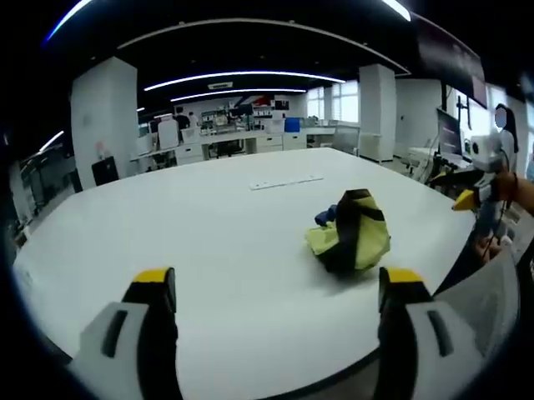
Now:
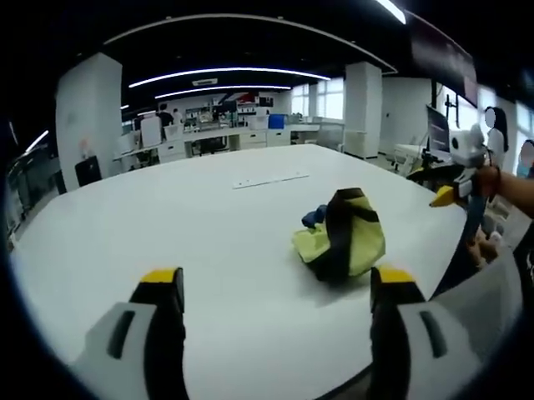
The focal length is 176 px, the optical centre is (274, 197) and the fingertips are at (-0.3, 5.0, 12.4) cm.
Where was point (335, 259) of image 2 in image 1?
[344, 253]
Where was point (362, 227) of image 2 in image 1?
[368, 225]
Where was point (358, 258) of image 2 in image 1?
[364, 253]
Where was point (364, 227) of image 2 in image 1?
[370, 224]
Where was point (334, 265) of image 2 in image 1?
[342, 259]
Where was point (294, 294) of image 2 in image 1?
[303, 285]
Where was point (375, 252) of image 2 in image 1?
[380, 248]
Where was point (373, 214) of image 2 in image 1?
[379, 213]
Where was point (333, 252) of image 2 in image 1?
[341, 247]
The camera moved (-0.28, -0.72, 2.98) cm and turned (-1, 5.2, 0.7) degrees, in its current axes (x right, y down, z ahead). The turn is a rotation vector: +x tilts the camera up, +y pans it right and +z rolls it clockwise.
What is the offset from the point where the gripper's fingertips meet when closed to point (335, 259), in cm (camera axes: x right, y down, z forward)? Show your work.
In image 1: (344, 253)
Lens distortion: small
Corrected for the turn = (344, 253) rotated by (1, -5.2, -0.7) degrees = (326, 247)
Disparity in y = 247 - 259 = -12 px
Pixels from centre = 247 - 197 = 50 px
Depth = (focal length * move down - pixels from centre * move ahead) / disparity = (176 * (-0.72) - 50 * 2.98) / (-12) = (-126.72 - 149) / (-12) = -275.72 / (-12) = 23.0 cm
Right of the camera ~ 8.8 cm
Down from the camera ~ 8.9 cm
Offset = (right, down, depth) - fingertips = (8.8, 8.9, 23.0) - (-0.3, 5.0, 12.4) = (9.1, 3.9, 10.6) cm
If I closed now, would that point be between the fingertips? no
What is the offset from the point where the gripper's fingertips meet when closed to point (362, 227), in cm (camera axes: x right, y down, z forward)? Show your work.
In image 1: (368, 225)
Lens distortion: too large to triangulate
Depth ~ 24.0 cm
Right of the camera ~ 13.3 cm
Down from the camera ~ 4.6 cm
Offset = (right, down, depth) - fingertips = (13.3, 4.6, 24.0) - (-0.3, 5.0, 12.4) = (13.6, -0.4, 11.6) cm
If I closed now, would that point be between the fingertips? no
